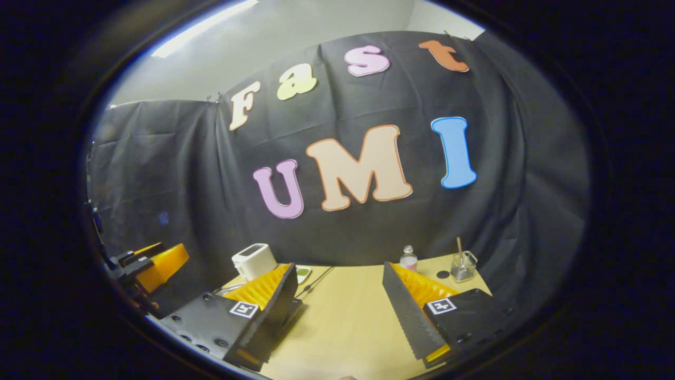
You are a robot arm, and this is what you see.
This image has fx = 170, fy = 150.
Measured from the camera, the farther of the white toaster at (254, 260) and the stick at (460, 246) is the white toaster.
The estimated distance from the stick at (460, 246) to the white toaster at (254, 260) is 36.6 inches.
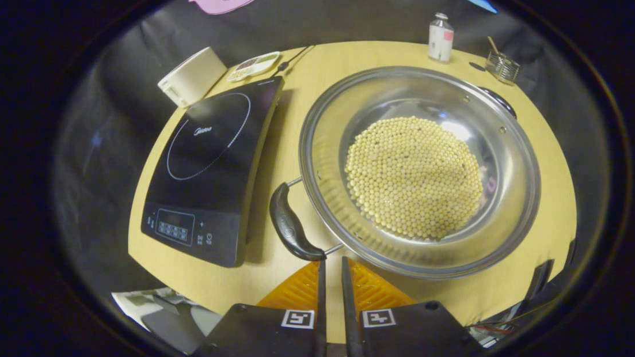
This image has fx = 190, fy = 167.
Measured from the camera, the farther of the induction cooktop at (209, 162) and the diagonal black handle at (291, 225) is the induction cooktop.
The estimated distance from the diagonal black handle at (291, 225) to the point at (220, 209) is 4.8 inches.
